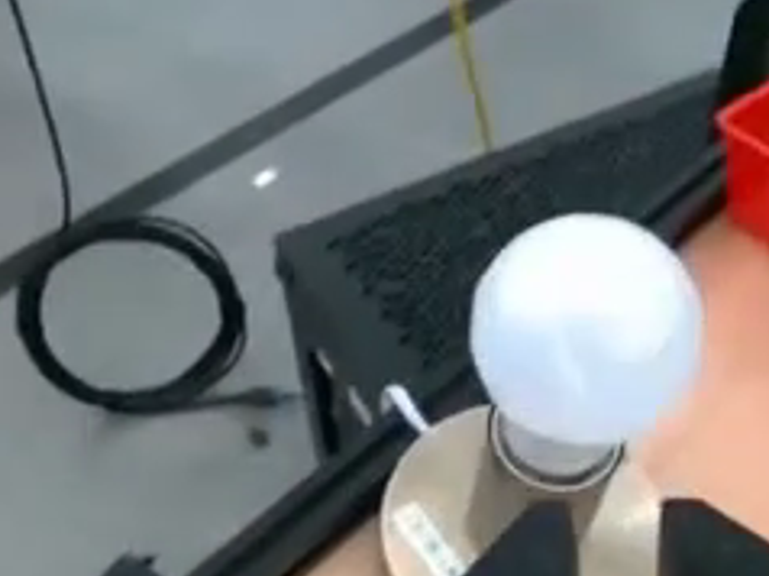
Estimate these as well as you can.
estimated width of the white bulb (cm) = 6
